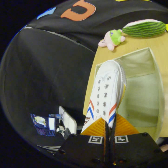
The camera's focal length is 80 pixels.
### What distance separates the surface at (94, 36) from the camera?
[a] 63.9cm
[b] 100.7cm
a

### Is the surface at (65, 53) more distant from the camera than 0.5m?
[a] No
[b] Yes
b

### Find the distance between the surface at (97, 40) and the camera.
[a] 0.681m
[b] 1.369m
a

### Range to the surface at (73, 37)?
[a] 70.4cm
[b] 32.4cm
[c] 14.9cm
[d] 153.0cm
a

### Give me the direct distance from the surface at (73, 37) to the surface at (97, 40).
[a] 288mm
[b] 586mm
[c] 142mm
a

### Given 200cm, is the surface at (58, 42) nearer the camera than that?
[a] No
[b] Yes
b

